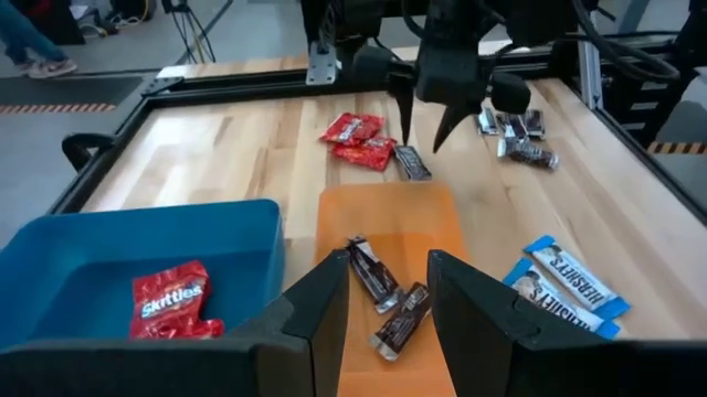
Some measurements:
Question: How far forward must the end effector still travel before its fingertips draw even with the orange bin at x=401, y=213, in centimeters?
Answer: Roughly 25.6 centimeters

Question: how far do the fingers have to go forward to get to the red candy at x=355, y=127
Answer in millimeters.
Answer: Roughly 443 millimeters

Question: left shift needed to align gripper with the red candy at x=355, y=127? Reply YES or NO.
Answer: YES

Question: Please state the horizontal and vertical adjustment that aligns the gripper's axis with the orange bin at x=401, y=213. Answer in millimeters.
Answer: Right: 36 millimeters, down: 85 millimeters

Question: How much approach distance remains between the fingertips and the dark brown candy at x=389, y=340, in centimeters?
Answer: Roughly 13.9 centimeters

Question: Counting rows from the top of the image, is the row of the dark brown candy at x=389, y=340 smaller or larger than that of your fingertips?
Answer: Larger

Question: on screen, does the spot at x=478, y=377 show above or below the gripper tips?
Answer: Below

